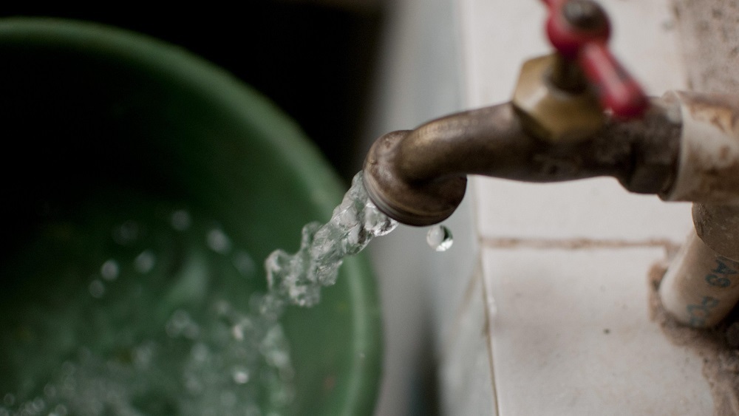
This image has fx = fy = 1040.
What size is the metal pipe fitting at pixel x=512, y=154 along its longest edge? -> 9.0 cm.
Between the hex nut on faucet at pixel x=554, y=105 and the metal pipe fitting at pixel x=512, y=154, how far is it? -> 2.1 cm.
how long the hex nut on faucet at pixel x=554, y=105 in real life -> 2.5 cm.
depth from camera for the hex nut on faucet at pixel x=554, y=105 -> 27.8 cm.
